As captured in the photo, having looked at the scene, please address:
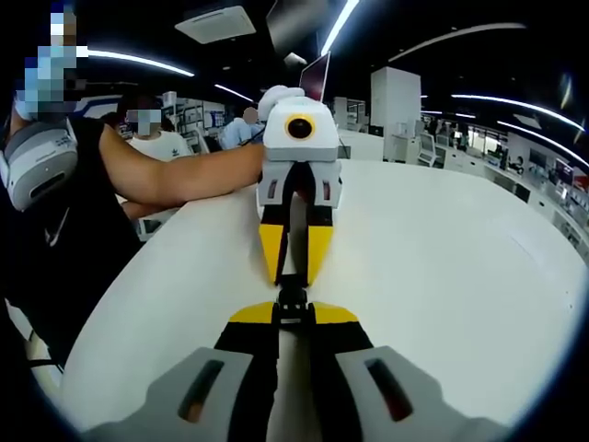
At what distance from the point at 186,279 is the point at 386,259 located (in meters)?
0.20

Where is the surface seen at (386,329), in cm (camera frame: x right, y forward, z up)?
(6.8, 11.4, -8.1)

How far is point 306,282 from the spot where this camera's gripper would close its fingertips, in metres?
0.02

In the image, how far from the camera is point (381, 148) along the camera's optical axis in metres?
1.88

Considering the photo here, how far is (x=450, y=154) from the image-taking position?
6.900 ft

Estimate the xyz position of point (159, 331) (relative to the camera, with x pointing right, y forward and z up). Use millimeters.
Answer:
(-102, 102, -85)

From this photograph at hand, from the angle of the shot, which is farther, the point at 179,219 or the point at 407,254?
the point at 179,219

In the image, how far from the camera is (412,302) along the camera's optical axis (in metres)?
0.13

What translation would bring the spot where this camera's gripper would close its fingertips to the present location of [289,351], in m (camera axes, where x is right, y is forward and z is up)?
(-0.014, -0.024, -0.029)

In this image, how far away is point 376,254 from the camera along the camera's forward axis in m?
0.19

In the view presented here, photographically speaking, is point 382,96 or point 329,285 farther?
point 382,96

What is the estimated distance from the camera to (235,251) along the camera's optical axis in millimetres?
196

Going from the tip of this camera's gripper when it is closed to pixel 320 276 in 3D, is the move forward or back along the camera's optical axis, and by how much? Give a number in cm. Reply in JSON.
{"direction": "forward", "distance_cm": 3.6}

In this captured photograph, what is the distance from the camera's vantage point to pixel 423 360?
8.3 centimetres

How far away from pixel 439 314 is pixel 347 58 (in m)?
5.28

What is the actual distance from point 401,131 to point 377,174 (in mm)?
4452

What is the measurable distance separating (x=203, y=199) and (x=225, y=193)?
0.141 ft

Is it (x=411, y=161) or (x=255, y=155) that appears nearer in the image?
(x=255, y=155)

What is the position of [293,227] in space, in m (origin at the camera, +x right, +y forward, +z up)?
(-0.001, 0.232, -0.010)

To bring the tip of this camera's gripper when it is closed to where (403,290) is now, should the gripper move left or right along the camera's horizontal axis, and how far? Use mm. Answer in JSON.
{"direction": "right", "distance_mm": 84}

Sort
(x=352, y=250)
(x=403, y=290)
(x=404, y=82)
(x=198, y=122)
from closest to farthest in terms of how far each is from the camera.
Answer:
(x=403, y=290), (x=352, y=250), (x=404, y=82), (x=198, y=122)

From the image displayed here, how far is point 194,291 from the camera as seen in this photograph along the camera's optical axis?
0.14 metres

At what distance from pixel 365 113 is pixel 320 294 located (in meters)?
5.85

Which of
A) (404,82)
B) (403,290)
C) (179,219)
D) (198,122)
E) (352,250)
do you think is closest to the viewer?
(403,290)

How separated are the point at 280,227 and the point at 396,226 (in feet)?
0.53

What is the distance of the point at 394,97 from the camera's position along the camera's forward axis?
3403mm

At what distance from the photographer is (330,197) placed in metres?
0.18
